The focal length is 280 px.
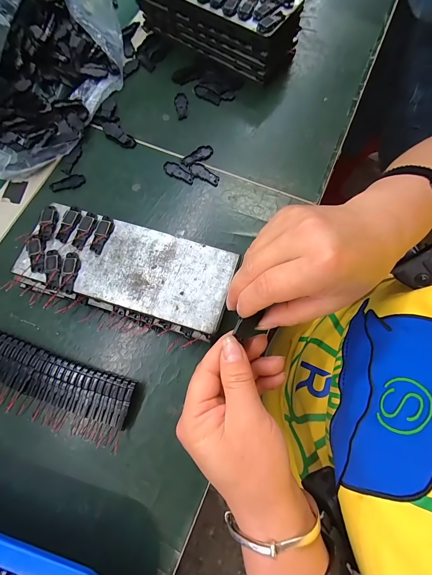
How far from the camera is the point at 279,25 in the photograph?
0.314m

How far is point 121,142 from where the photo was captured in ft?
1.108

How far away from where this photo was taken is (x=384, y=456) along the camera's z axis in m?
0.184

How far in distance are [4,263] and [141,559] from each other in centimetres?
29.6

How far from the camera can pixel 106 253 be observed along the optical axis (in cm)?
26.7

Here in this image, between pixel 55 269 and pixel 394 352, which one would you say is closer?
pixel 394 352

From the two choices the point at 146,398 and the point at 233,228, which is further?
the point at 233,228

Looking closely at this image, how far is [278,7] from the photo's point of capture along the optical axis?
0.321 m

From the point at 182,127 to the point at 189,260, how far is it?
0.192 meters

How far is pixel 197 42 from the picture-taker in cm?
37.2

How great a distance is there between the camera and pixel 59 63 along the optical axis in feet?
1.234

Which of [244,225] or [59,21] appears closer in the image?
[244,225]

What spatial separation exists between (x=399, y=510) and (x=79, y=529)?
9.09 inches

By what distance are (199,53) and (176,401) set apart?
435mm

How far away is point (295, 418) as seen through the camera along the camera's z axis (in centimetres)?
30.4

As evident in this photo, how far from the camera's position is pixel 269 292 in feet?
0.570

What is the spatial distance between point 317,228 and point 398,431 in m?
0.144

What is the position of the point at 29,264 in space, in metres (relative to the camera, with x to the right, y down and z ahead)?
(-0.174, -0.021, 0.264)

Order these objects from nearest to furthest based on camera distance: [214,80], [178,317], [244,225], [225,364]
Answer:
[225,364]
[178,317]
[244,225]
[214,80]

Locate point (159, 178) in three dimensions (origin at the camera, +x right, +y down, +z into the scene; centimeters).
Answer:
(-6.5, -12.5, 32.4)

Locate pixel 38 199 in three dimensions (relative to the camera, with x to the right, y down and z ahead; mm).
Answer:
(-199, -100, 320)

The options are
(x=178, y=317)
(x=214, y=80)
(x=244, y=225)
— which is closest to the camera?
(x=178, y=317)

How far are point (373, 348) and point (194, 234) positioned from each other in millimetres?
198
